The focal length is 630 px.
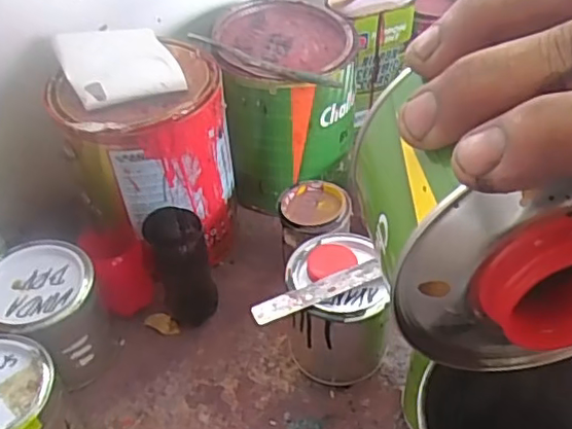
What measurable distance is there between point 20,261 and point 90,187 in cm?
9.7

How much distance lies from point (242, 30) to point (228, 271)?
275mm

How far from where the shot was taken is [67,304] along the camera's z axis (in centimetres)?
56.4

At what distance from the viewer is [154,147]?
1.929 ft

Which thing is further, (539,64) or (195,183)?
(195,183)

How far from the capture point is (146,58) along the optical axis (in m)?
0.623

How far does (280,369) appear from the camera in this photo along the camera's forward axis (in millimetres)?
624

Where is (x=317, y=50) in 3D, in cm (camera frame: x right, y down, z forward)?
(3.5, -18.1, 70.1)

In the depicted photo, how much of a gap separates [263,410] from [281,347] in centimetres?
6.9

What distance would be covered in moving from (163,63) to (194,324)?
0.267 meters

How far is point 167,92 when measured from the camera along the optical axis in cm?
60.3

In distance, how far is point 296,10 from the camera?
750mm

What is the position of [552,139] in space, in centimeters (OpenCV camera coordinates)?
(6.1, -1.7, 14.0)

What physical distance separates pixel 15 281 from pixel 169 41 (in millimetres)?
288

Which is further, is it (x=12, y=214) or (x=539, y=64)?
(x=12, y=214)

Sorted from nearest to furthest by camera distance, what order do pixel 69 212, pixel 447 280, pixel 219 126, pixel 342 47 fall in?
pixel 447 280 → pixel 219 126 → pixel 342 47 → pixel 69 212

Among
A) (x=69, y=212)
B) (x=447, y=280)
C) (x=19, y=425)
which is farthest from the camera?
(x=69, y=212)

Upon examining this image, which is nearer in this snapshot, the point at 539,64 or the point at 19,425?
the point at 539,64

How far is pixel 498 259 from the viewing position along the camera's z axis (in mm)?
177

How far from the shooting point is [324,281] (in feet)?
1.805

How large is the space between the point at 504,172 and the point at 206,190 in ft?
1.718

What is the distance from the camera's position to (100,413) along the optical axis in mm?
607

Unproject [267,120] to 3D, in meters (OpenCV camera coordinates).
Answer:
(-0.019, -0.101, 0.684)
